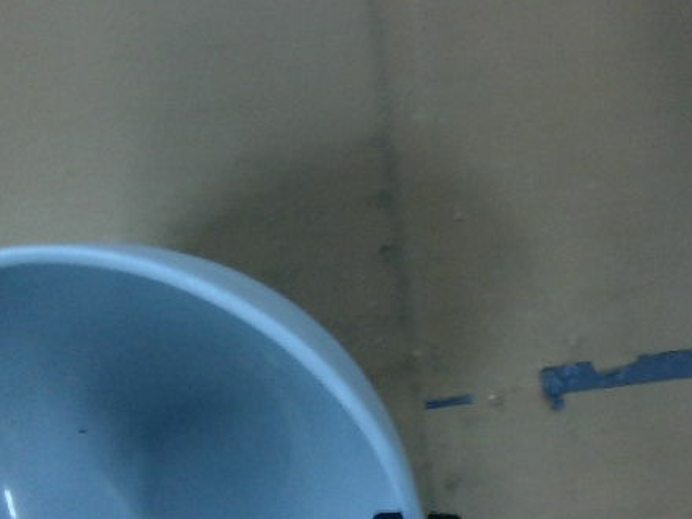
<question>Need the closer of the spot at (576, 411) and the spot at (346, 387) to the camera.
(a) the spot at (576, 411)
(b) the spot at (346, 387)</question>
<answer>(b)</answer>
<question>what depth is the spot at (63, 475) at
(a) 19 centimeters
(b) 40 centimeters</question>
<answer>(a)</answer>
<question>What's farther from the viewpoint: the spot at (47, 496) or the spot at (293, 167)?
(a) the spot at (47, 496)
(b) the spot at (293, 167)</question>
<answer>(b)</answer>
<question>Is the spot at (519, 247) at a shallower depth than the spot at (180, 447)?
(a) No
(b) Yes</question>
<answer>(a)</answer>
